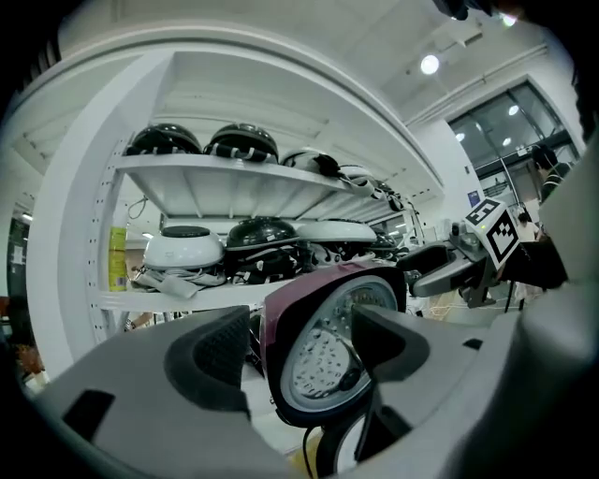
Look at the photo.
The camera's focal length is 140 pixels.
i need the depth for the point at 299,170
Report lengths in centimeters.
Roughly 54.2 cm

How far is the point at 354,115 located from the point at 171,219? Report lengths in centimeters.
Roughly 165.0 cm

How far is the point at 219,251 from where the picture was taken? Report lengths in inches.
Roughly 17.5 in

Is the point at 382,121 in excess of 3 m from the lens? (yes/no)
No

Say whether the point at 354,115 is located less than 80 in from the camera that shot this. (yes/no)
Yes

